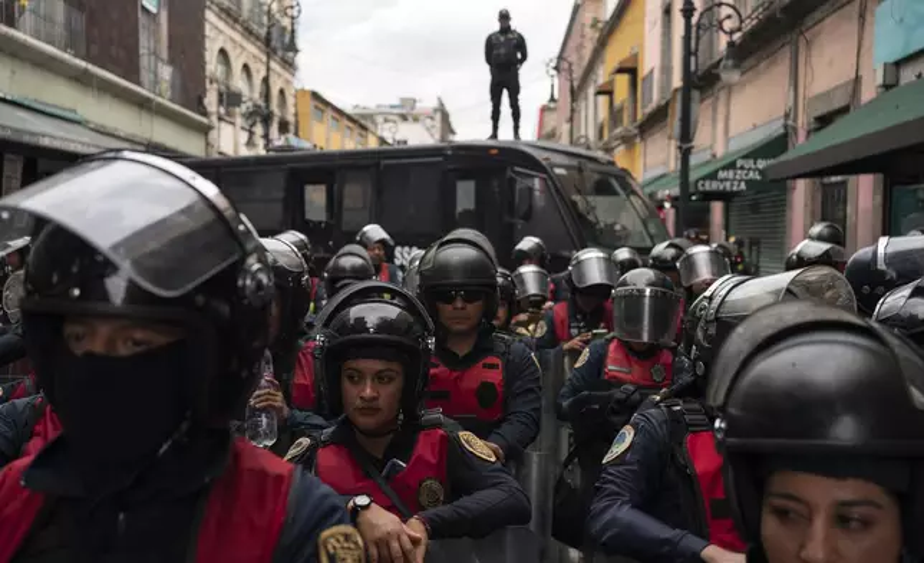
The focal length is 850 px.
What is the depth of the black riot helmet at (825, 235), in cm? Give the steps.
Endpoints: (807, 231), (844, 239)
Physical size ≈ 34.1 cm
Apparent size = √((844 - 807)² + (239 - 231)²) = 38 px
Depth = focal length · physical size / apparent size = 850 · 34.1 / 38 = 762.8 cm
